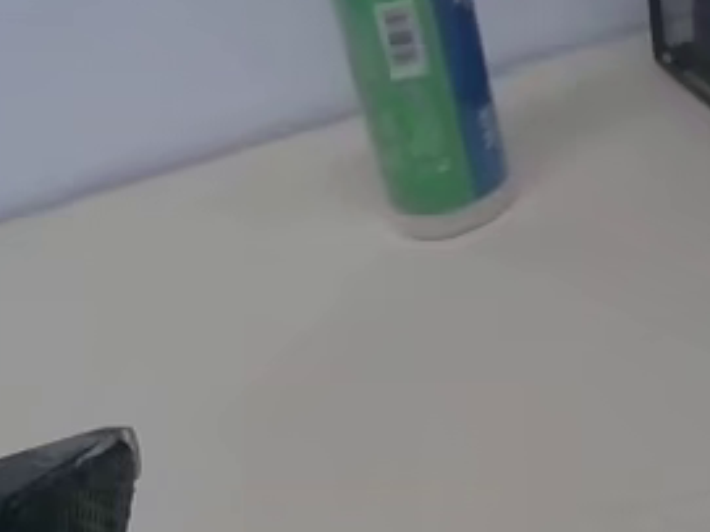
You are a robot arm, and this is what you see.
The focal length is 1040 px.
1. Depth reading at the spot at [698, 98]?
521 mm
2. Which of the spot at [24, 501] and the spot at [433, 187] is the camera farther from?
the spot at [433, 187]
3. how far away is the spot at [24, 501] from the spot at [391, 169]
410 mm
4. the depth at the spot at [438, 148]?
458 mm
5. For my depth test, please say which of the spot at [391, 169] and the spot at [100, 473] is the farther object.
the spot at [391, 169]
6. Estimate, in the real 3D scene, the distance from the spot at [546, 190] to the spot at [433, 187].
59 mm
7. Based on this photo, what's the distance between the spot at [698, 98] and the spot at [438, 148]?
152 mm
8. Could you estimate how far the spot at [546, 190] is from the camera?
492 mm
